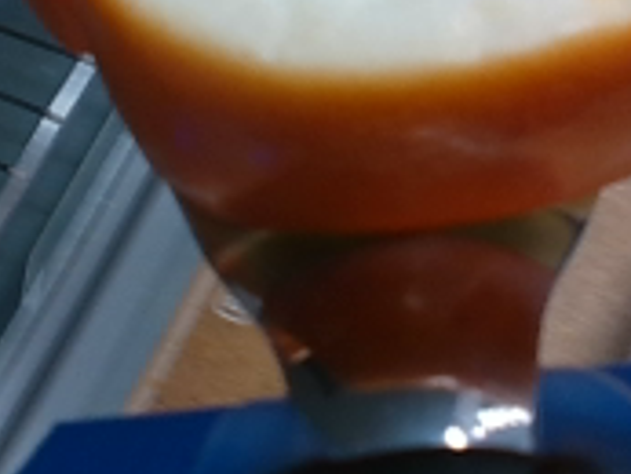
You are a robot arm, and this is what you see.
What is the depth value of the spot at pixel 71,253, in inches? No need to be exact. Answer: 13 inches.
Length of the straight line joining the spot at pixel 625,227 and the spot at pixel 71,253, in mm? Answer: 196 millimetres.
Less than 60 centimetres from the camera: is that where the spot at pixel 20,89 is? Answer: Yes.
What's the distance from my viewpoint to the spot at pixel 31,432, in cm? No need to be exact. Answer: 33 centimetres.
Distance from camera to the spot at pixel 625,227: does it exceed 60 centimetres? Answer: No.
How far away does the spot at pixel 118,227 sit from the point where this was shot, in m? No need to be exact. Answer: 0.33 metres.
